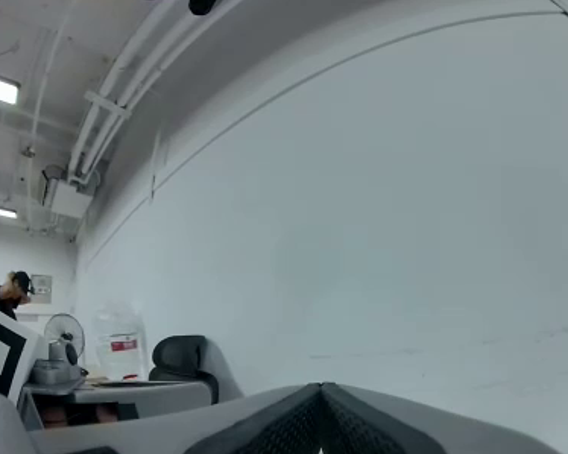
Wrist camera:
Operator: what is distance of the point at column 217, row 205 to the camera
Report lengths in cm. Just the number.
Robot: 111.0
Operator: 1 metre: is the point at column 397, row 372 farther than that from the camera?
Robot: no
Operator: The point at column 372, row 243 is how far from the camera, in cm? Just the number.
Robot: 61.1
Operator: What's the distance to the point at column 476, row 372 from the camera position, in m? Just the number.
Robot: 0.349
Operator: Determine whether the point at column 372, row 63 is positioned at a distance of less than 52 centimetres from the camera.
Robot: no
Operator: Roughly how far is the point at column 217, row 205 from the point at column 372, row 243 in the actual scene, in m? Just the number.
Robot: 0.767
